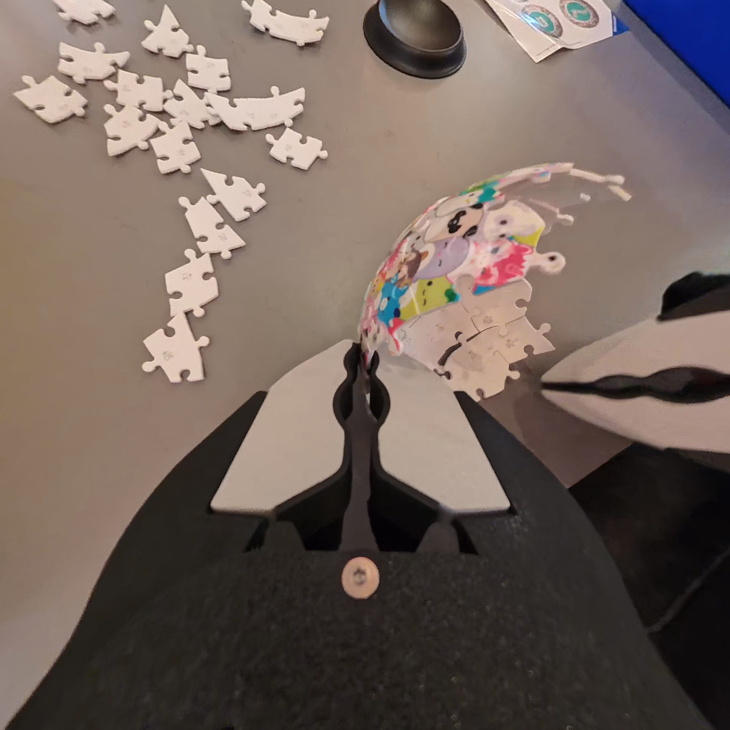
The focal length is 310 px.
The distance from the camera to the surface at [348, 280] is 7.7 in.
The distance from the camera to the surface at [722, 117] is 12.3 in.
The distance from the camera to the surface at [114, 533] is 5.6 in.
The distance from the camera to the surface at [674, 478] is 9.6 in.
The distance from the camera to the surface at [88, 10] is 8.2 in.
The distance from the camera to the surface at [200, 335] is 6.8 in.
